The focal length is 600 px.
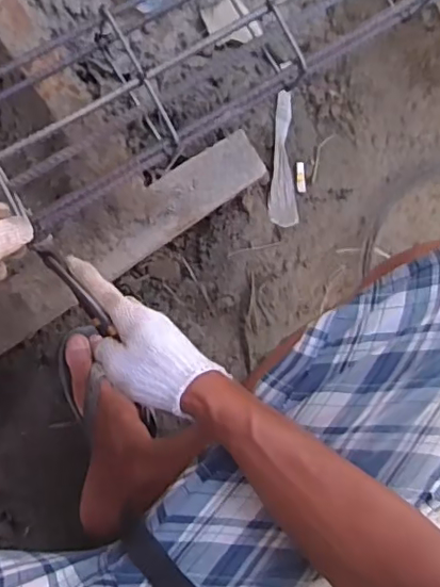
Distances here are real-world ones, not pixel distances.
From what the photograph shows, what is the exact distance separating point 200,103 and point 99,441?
0.437m

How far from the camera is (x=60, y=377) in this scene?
73.5 cm

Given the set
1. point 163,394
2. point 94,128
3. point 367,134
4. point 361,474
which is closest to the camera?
point 361,474

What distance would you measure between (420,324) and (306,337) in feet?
0.311

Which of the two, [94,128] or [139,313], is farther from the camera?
[94,128]

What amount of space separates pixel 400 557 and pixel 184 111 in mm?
578

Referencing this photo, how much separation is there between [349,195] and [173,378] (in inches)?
17.65

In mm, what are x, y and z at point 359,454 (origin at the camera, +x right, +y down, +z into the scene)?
(116, 134, 491)

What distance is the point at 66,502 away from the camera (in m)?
0.750

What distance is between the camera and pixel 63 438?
0.752 m

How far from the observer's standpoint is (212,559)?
18.52 inches

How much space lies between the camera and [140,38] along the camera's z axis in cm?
79.3

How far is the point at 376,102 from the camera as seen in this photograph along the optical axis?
848 mm

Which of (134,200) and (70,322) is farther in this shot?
(70,322)

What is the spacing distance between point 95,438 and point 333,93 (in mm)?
556

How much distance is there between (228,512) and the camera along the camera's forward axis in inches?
19.38

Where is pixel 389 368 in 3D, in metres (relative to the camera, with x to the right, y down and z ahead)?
(0.139, 0.061, 0.489)

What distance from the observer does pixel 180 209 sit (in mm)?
690

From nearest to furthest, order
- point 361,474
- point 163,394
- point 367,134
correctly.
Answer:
point 361,474
point 163,394
point 367,134

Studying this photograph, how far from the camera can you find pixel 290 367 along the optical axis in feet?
1.712

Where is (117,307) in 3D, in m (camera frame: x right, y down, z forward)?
(-0.093, 0.013, 0.543)

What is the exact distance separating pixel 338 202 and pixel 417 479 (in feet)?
1.448

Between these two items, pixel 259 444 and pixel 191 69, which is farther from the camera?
pixel 191 69
